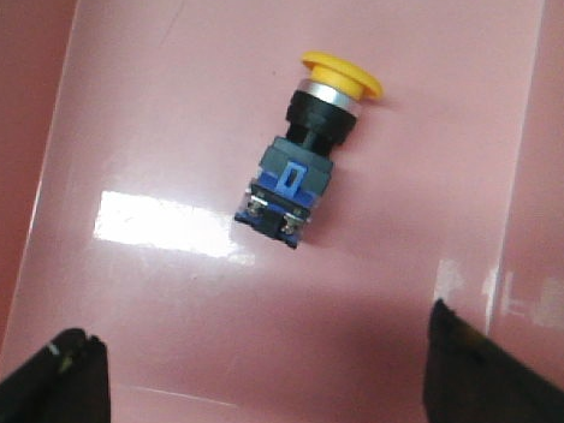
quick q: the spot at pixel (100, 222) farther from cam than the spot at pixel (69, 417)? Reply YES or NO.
YES

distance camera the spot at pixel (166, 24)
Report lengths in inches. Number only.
10.9

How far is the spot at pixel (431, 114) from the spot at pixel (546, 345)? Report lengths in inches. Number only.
4.4

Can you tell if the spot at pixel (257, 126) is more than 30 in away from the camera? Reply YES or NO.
NO

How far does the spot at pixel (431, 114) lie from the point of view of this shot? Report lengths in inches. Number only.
10.9

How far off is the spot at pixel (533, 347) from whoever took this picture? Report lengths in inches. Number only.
9.2

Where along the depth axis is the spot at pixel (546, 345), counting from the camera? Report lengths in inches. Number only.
8.8

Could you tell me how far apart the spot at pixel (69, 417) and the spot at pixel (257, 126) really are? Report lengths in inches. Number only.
7.7

